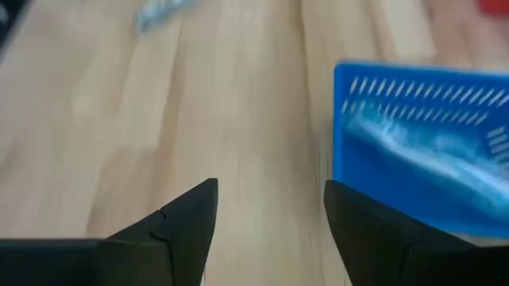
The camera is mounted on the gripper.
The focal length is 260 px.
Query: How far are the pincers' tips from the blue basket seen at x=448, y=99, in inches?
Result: Roughly 7.0 inches
